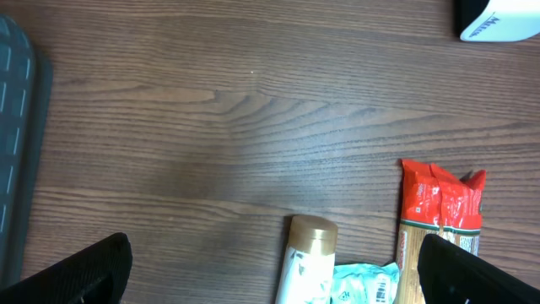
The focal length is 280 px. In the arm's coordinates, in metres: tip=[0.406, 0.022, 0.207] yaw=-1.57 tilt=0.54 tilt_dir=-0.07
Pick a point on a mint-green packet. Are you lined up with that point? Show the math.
Mint-green packet: pixel (364, 282)
Spot straight below the gripper: (261, 198)
Offset right in the picture ≈ 0.108 m
Offset up in the picture ≈ -0.083 m
Picture right, in the arm's axes = (cos(yaw), sin(yaw)) = (cos(-1.57), sin(-1.57)) = (0.001, -1.000)
Picture up, in the arm's axes = (-sin(yaw), cos(yaw)) = (1.000, 0.001)
Move = offset right × picture right + offset up × picture up = 0.108 × (0.001, -1.000) + (-0.083) × (1.000, 0.001) = (-0.083, -0.108) m
New position = tip + move = (0.406, 0.022) + (-0.083, -0.108) = (0.323, -0.086) m
Length of the move = √((-0.083)² + (-0.108)²) = 0.136 m
Lined up (within 0.02 m)? 0.136 ≥ 0.02, so no
